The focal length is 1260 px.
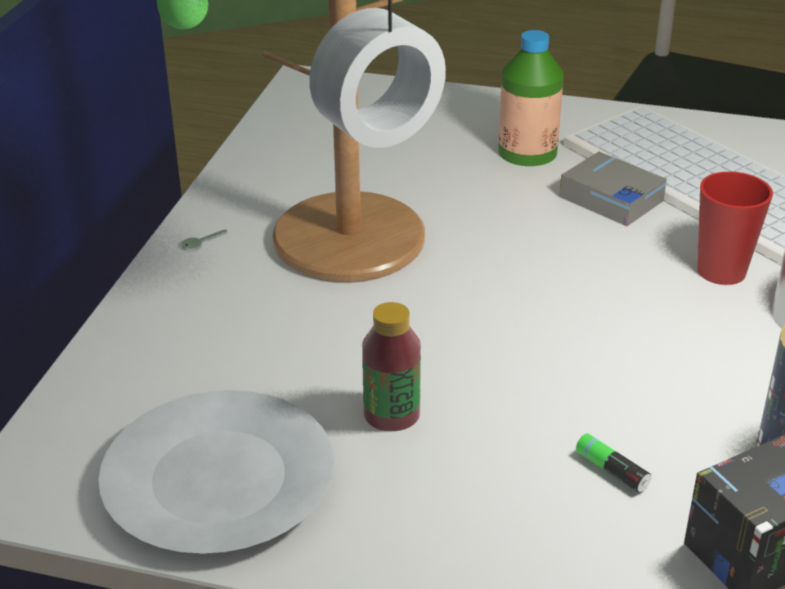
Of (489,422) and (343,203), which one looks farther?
(343,203)

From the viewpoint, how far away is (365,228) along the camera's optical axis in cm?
130.6

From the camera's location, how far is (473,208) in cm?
136.4

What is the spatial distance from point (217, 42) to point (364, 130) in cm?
280.1

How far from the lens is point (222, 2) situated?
375.9 centimetres

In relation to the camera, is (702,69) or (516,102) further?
(702,69)

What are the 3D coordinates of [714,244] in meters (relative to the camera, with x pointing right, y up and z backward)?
(0.311, 0.049, -1.218)

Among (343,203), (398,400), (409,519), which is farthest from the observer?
(343,203)

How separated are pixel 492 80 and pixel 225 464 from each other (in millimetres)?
2624

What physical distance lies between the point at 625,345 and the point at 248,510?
392 millimetres

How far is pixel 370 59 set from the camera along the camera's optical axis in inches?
39.89

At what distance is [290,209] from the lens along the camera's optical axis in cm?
133.8

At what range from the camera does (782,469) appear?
0.923m

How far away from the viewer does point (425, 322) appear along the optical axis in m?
1.197

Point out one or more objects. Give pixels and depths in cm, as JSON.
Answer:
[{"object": "plate", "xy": [216, 471], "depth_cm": 102.7}]

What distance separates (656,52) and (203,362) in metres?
1.691

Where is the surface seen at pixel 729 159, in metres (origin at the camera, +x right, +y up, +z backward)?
(0.379, 0.151, -1.415)

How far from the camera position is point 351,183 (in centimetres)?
126.0
